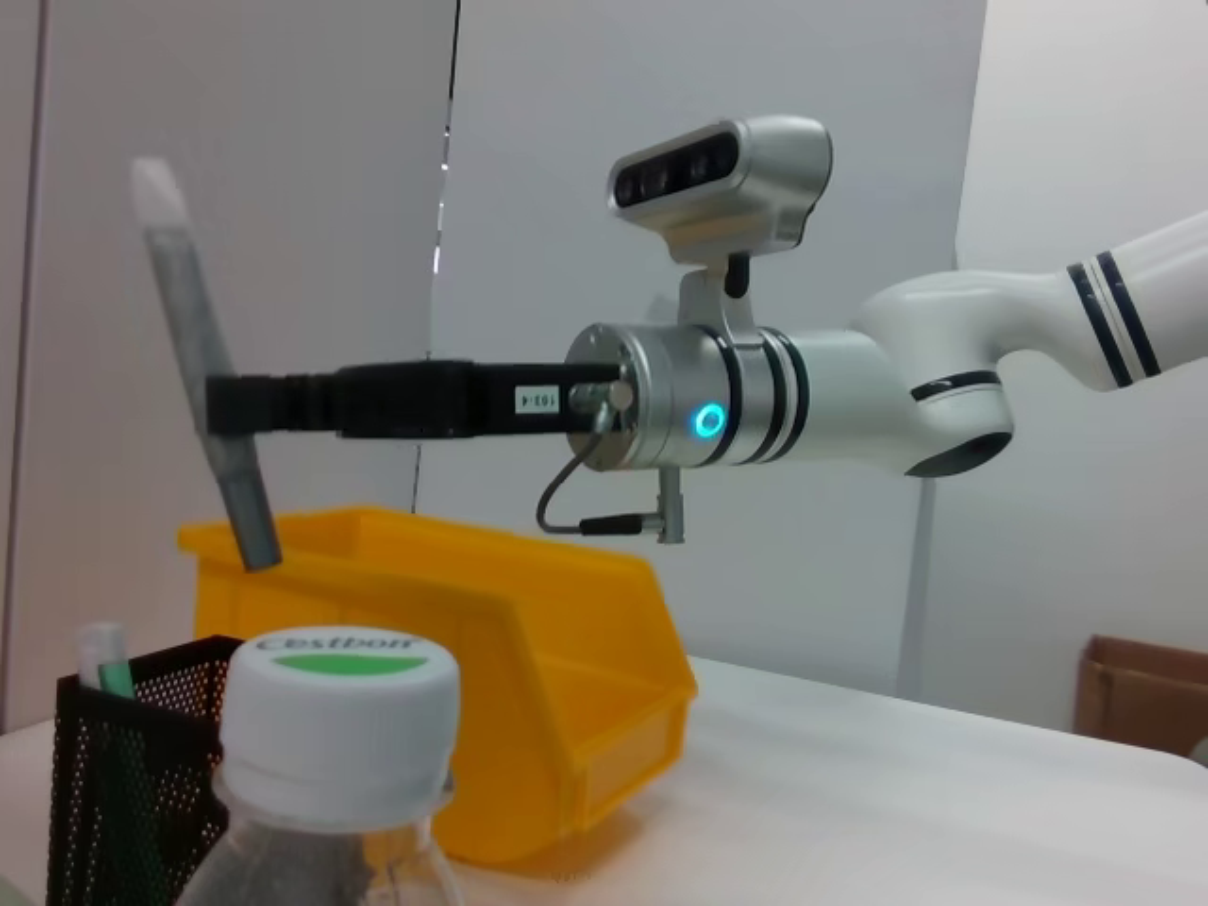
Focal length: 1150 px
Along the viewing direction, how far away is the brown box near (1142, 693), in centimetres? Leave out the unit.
210.3
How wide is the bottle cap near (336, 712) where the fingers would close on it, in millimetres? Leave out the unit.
31
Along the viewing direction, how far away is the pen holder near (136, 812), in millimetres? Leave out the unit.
337
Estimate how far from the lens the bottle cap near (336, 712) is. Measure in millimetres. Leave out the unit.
147
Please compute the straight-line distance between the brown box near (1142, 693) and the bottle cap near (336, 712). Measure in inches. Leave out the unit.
88.4
